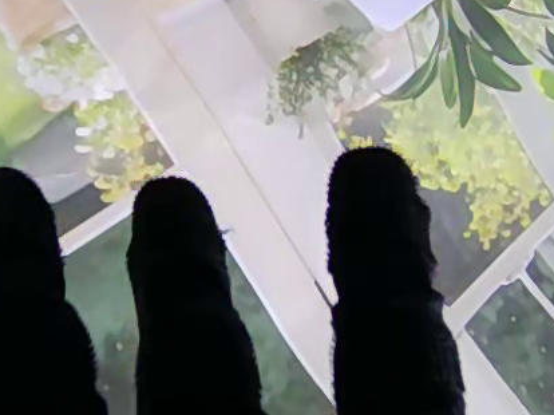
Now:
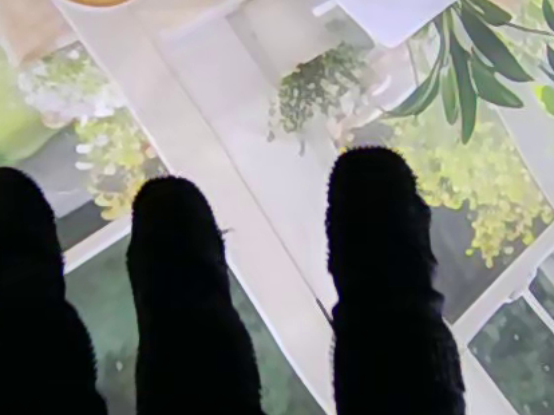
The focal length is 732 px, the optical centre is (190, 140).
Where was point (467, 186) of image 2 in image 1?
[465, 170]
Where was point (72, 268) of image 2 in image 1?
[71, 252]
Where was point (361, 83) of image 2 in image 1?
[360, 67]
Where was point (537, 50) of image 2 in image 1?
[536, 34]
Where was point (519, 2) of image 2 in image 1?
out of view
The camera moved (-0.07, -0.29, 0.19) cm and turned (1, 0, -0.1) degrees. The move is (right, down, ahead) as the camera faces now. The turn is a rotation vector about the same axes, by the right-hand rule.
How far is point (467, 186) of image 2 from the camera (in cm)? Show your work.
Same point in image 1: (465, 170)
Lens distortion: small
Without the rotation = (465, 170) rotated by (-1, 0, 0.1) degrees = (465, 183)
Parallax in y = 183 − 186 = -3 px, too small to triangulate
Estimated depth ≈ 62.1 cm
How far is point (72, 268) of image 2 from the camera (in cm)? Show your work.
Same point in image 1: (71, 252)
Lens distortion: small
Without the rotation = (71, 252) rotated by (-1, 0, 0.1) degrees = (70, 265)
Parallax in y = 265 − 268 = -3 px, too small to triangulate
Estimated depth ≈ 49.4 cm
